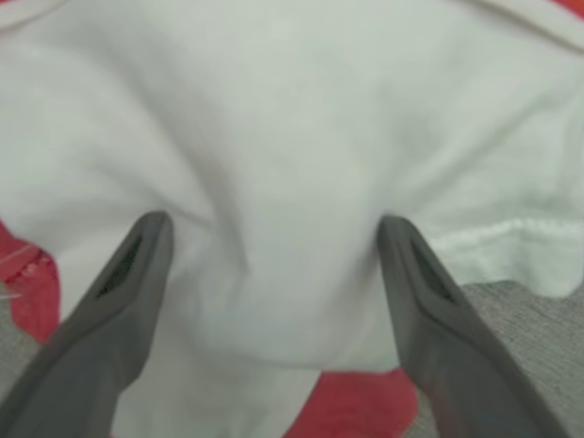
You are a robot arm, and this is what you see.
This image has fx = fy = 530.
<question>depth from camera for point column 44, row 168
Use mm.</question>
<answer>Close to 94 mm.</answer>
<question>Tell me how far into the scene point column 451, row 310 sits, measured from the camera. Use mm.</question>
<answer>Depth: 84 mm.</answer>
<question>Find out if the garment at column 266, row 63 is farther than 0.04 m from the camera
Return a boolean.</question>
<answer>True</answer>
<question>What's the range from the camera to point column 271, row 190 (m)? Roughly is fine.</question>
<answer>Roughly 0.09 m from the viewpoint.</answer>
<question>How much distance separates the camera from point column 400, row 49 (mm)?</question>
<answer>Roughly 91 mm from the viewpoint.</answer>
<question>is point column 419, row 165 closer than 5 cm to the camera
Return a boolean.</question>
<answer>False</answer>
